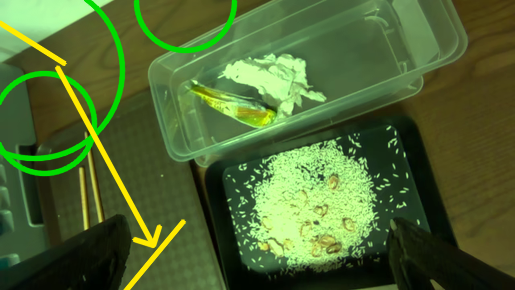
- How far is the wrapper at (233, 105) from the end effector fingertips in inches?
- About 11.3in
